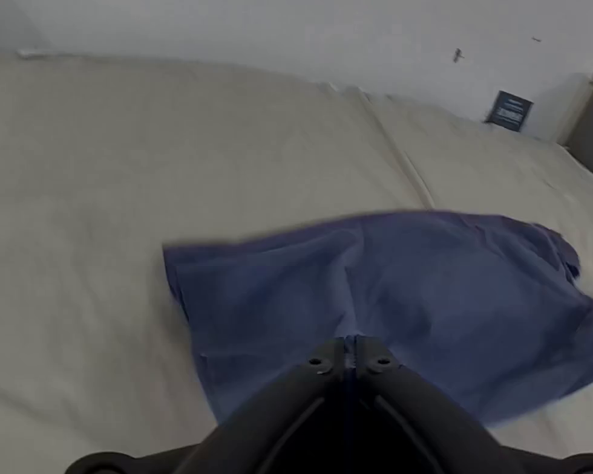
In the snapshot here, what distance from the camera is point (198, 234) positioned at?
37.6 centimetres

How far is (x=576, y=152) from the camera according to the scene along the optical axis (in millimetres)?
933

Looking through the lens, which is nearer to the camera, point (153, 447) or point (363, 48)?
point (153, 447)

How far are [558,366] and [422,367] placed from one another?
0.582ft

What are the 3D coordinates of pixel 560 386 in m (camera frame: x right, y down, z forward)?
(0.281, 0.179, 0.285)

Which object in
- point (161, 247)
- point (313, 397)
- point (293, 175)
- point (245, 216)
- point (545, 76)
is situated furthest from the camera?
point (545, 76)

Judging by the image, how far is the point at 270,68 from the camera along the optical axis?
2.811ft

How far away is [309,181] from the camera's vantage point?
0.492 m

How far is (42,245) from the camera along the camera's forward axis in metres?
0.307

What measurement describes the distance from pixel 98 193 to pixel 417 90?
912mm

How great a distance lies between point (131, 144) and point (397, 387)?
0.494m

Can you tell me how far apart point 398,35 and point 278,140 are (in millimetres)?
557

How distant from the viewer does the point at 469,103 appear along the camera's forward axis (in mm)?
968

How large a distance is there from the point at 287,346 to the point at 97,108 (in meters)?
0.509

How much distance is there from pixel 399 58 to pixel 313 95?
0.340 meters

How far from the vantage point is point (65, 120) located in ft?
1.521

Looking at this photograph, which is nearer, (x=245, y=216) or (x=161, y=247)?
(x=161, y=247)

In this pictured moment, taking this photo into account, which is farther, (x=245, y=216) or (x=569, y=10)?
(x=569, y=10)

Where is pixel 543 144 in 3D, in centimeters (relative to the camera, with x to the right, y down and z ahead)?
(84.7, -30.1, 94.6)

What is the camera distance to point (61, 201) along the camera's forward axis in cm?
35.3

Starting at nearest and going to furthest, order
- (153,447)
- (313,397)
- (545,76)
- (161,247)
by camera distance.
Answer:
(313,397) < (153,447) < (161,247) < (545,76)

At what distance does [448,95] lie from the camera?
0.946 m

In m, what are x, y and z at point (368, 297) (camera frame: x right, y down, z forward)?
(0.068, 0.060, 0.329)
